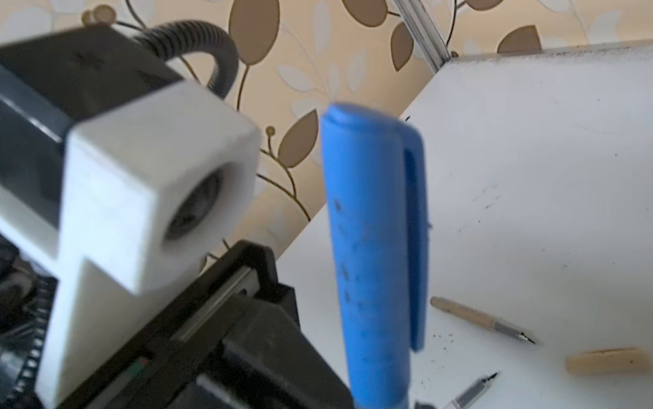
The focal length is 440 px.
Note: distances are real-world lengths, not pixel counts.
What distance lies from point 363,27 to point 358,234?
2.668 feet

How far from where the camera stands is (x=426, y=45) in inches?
33.67

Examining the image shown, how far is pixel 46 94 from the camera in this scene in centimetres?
8.2

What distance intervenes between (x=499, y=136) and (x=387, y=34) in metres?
0.368

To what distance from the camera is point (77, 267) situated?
0.309 feet

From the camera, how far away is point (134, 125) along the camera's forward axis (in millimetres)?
84

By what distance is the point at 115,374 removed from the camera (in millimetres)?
131

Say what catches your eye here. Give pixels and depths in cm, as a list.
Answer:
- tan cap (608, 361): 30.6 cm
- tan pen (479, 321): 40.3 cm
- whitish pen (469, 394): 36.6 cm

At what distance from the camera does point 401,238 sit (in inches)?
2.72

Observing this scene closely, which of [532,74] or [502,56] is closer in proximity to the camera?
[532,74]

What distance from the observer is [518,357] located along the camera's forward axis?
1.192 feet

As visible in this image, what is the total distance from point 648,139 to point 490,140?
7.77 inches

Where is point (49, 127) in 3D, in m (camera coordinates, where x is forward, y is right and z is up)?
(0.081, -0.047, 0.013)

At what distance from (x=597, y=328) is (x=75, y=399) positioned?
0.355 m

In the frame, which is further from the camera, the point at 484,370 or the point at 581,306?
the point at 484,370

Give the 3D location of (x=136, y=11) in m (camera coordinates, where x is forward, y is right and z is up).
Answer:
(0.653, -0.269, 0.262)

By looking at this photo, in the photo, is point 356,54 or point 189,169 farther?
point 356,54

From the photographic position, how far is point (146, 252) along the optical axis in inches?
3.25
